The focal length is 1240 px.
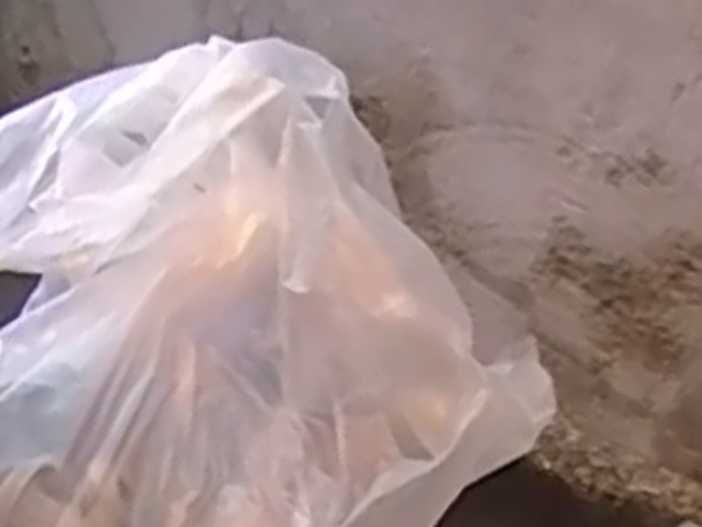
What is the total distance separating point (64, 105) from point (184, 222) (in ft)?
0.283

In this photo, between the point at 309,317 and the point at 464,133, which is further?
the point at 464,133

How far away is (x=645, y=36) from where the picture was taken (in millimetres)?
573

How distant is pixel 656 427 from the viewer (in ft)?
2.094

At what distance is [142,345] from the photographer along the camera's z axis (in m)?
0.488

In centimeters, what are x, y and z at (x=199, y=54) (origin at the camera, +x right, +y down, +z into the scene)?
(-6.6, -9.0, 53.7)

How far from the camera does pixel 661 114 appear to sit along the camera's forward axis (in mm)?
580

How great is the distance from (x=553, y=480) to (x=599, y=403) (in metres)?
0.062

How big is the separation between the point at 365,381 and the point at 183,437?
8.1 cm

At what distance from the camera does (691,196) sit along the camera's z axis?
582 millimetres

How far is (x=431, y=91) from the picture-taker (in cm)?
67.2

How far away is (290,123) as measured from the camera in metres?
0.540

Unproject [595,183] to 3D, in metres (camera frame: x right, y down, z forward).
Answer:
(0.118, -0.038, 0.615)

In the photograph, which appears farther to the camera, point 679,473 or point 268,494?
point 679,473

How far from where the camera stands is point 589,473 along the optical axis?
0.628 metres

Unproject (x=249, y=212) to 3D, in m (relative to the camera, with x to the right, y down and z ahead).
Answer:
(-0.043, -0.021, 0.523)

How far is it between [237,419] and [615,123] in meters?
0.231

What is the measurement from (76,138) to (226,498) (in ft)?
0.564

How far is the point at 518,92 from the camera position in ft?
2.063

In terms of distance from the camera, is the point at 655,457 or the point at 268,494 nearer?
the point at 268,494

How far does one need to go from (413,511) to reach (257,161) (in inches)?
6.46
